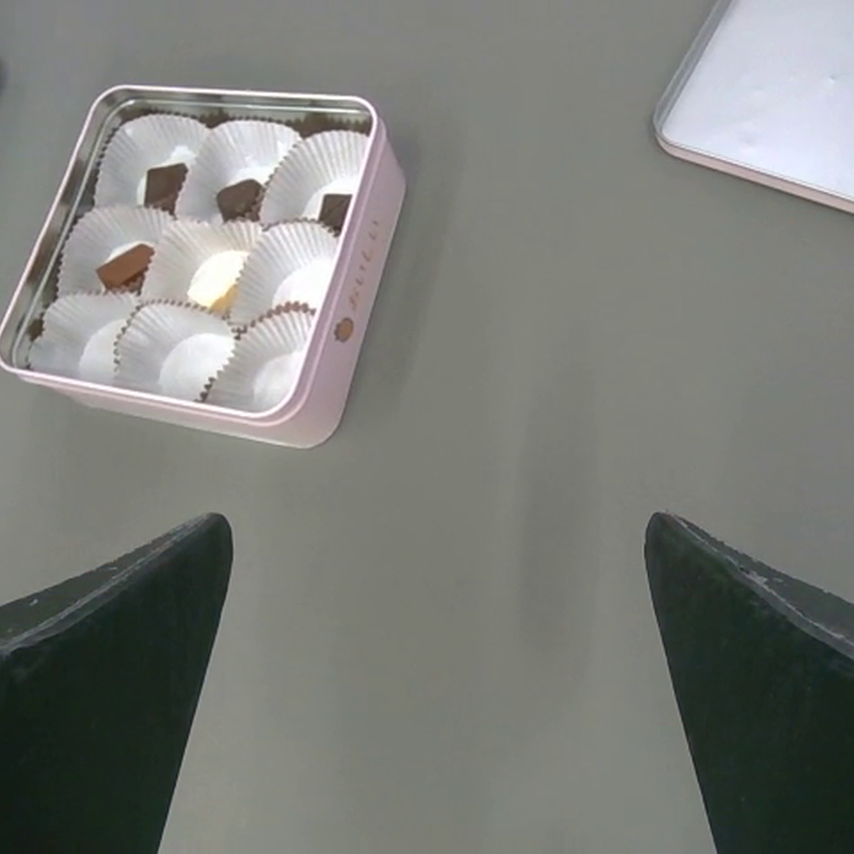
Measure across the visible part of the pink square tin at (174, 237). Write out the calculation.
Physical span ~ 19.1 cm
Edges: (51, 203), (377, 295)
Span in pixels = sqrt((377 - 51)**2 + (295 - 203)**2) = 339 px
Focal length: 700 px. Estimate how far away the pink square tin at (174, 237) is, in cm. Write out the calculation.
Depth = focal length * physical span / span in pixels = 700 * 19.1 / 339 = 39.4 cm
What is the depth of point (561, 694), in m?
0.31
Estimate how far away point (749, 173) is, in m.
0.36
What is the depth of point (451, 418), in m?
0.36
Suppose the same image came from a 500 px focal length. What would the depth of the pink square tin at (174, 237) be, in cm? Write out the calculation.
Depth = focal length * physical span / span in pixels = 500 * 19.1 / 339 = 28.2 cm
